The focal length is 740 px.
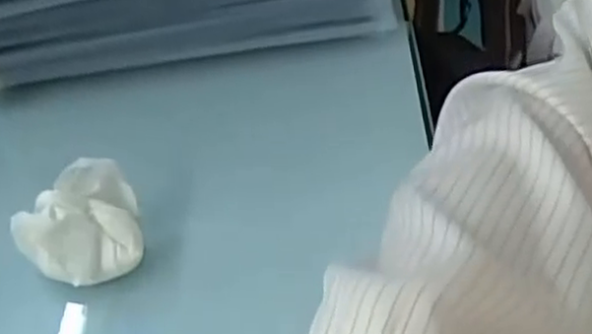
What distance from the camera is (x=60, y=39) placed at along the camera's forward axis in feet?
1.52

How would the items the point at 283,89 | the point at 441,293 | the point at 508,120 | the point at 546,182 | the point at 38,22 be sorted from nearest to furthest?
the point at 441,293 → the point at 546,182 → the point at 508,120 → the point at 38,22 → the point at 283,89

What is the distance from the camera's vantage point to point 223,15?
463mm

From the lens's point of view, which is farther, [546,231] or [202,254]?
[202,254]

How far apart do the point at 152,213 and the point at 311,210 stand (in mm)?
123

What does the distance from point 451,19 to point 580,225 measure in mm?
1353

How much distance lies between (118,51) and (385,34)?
0.17 metres

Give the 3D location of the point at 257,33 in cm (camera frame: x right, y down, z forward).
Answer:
(-2.5, -8.5, 47.4)

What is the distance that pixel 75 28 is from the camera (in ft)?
1.51

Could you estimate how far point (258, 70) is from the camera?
49.4 cm

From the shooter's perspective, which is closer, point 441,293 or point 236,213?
point 441,293

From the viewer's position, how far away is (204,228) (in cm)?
58.8

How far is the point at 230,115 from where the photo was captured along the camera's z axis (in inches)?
20.65

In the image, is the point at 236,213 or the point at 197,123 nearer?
the point at 197,123

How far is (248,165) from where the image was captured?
55.8cm

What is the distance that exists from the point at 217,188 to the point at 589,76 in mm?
316

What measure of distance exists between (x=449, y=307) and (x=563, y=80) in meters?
0.15

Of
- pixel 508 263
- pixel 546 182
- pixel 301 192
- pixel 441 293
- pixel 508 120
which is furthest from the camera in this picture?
pixel 301 192

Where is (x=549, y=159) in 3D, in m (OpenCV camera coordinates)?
(0.100, -0.003, 0.287)

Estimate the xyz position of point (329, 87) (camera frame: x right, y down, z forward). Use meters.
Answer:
(0.023, -0.056, 0.512)

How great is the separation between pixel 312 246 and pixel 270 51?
0.19 m

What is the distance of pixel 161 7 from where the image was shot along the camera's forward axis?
0.45 metres

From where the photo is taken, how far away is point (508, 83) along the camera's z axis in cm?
33.7
